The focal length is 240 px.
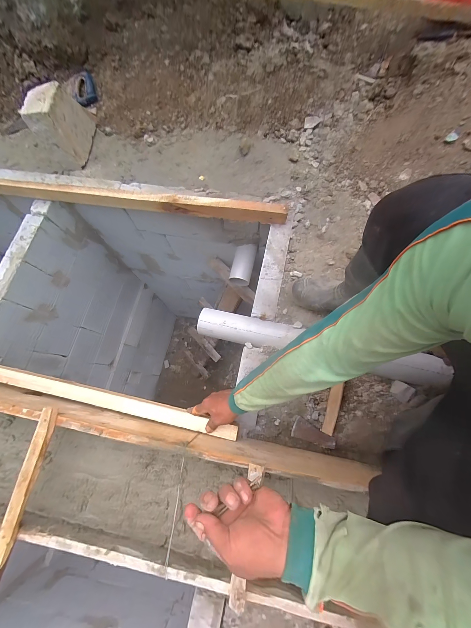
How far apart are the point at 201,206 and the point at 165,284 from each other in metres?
0.807

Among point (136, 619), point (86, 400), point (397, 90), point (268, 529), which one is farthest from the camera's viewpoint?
point (136, 619)

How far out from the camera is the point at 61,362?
108.7 centimetres

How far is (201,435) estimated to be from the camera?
584 mm

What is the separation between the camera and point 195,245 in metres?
1.096

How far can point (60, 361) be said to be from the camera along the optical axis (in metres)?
1.085

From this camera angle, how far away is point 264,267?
779 mm

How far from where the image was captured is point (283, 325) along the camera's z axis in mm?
710

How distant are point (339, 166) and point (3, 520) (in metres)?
1.337

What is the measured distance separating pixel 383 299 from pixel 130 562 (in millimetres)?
636

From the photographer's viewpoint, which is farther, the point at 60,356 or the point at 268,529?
the point at 60,356

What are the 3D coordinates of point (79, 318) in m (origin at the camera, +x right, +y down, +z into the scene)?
(-0.748, 0.023, 1.139)

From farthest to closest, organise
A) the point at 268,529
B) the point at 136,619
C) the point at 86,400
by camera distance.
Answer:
the point at 136,619 > the point at 86,400 > the point at 268,529

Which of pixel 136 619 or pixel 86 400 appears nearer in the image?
pixel 86 400

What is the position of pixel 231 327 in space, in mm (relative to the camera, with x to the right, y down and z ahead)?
(-12, 41, 709)

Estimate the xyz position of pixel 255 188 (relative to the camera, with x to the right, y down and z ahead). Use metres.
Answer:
(0.073, -0.459, 0.873)

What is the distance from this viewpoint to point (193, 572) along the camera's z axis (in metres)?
0.447

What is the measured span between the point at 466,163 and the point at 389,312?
823mm

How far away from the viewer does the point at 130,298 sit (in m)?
1.531

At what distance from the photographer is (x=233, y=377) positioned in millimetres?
2108

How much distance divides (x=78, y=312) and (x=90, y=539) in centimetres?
91.2

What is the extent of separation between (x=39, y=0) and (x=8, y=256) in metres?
1.054

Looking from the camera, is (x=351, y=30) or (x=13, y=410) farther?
(x=351, y=30)
